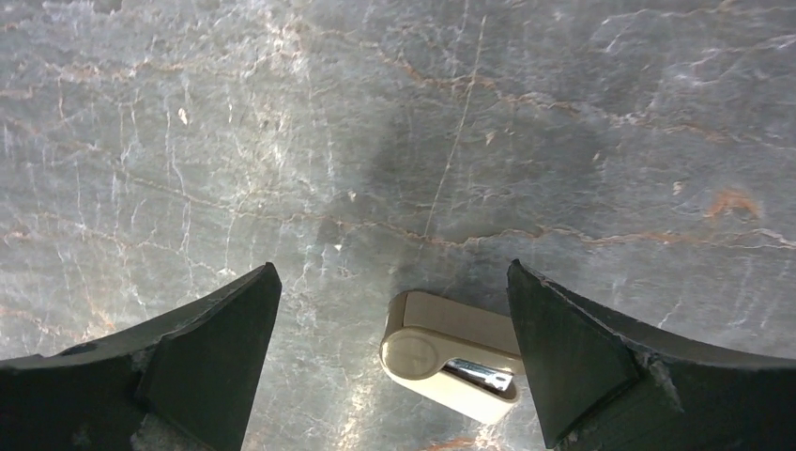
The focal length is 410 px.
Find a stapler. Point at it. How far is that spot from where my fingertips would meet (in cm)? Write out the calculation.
Where the fingertips would meet: pixel (391, 272), depth ≈ 15.0 cm
Stapler: pixel (449, 351), depth ≈ 15.9 cm
Forward = object depth - fingertip depth = 15.9 - 15.0 = 0.9 cm
Right of the fingertips ≈ 2.2 cm
Down from the fingertips ≈ 3.2 cm
Total distance = sqrt(forward^2 + right^2 + down^2) = sqrt(0.9^2 + 2.2^2 + 3.2^2) = 4.0 cm
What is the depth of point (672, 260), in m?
0.16
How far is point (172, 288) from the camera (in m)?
0.19
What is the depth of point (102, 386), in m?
0.06
